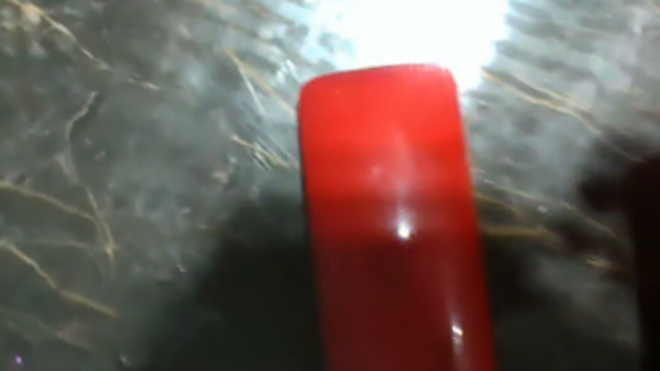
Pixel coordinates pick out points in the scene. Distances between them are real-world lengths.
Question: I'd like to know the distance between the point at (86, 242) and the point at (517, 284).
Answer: Approximately 142 mm.

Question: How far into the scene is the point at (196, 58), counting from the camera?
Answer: Approximately 291 mm.

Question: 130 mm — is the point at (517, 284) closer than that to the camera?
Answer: No.

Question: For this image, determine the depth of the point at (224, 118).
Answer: Approximately 292 mm.

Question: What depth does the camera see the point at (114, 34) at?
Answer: Approximately 291 mm.

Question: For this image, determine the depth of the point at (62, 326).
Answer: Approximately 298 mm.

